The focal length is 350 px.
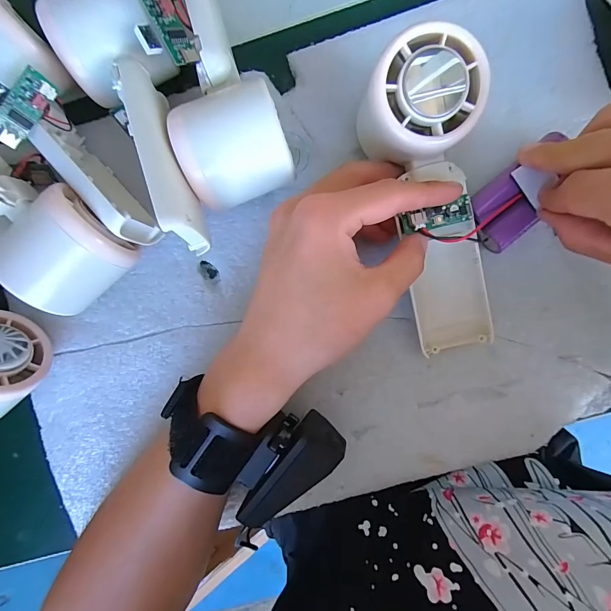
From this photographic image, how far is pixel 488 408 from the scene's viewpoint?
0.705ft

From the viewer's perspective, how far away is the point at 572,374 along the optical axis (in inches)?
8.45

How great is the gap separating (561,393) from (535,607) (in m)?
0.11

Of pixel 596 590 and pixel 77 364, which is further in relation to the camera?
pixel 77 364

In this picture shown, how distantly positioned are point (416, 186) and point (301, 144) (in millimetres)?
88

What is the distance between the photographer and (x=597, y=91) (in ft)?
0.68

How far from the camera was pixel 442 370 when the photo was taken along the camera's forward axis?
0.719 feet

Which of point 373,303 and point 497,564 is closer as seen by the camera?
point 373,303

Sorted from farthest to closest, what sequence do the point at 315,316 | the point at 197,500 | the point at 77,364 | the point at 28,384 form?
the point at 77,364 → the point at 28,384 → the point at 197,500 → the point at 315,316

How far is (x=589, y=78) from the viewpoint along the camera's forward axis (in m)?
0.21

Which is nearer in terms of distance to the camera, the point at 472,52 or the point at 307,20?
the point at 472,52

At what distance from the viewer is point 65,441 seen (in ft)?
0.76

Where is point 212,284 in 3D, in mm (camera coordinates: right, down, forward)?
(-62, -14, 231)

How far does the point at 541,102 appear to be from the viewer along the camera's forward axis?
0.21 meters

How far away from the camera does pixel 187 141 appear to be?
0.17 metres

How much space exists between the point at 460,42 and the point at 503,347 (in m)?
0.17

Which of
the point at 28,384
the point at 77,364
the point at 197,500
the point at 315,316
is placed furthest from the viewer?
the point at 77,364

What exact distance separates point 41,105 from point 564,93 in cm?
29.5

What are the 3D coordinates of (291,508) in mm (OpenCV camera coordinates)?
(-9, 133, 228)

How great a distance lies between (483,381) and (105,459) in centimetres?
25.1

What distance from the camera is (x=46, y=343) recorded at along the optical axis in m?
0.22

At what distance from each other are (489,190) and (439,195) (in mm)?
51

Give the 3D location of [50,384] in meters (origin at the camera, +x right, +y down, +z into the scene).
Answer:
(-0.169, 0.052, 0.230)
